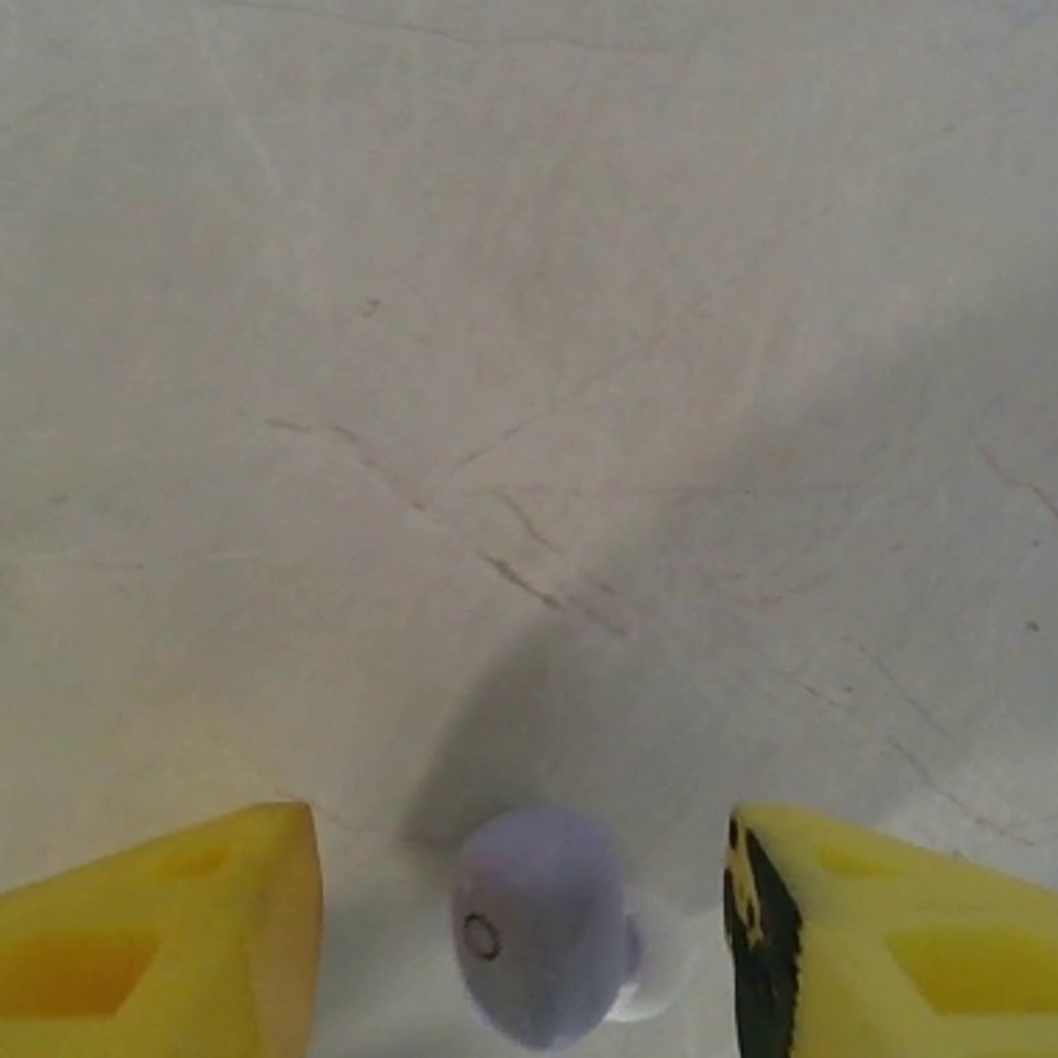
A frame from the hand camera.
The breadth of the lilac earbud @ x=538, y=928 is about 0.016 metres.
